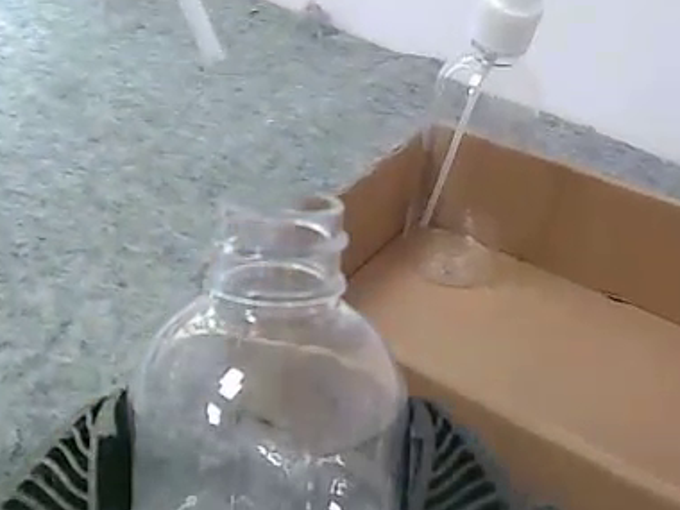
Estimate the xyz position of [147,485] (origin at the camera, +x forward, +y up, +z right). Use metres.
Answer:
(0.118, -0.034, -0.028)

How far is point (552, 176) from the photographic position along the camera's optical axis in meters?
0.345

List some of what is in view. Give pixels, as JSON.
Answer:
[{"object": "open bottle", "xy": [263, 448]}]

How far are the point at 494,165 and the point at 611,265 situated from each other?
2.55 inches

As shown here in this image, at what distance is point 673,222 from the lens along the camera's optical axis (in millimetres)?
328

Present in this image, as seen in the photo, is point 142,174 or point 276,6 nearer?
point 142,174

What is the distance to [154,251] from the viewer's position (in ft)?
1.149

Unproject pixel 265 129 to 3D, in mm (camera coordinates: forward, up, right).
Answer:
(452, 71, -42)

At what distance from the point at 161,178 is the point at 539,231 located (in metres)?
0.183

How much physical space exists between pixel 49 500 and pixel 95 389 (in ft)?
0.618

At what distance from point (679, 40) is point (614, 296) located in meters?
0.179

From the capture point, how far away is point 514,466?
0.717 feet

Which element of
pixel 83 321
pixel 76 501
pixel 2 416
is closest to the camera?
pixel 76 501

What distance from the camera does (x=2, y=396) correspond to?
0.893 feet

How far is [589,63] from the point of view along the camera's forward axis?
0.489 meters

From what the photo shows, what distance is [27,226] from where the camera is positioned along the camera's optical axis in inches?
13.97

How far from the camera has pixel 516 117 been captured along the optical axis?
31.1 centimetres

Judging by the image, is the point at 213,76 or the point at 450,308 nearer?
the point at 450,308
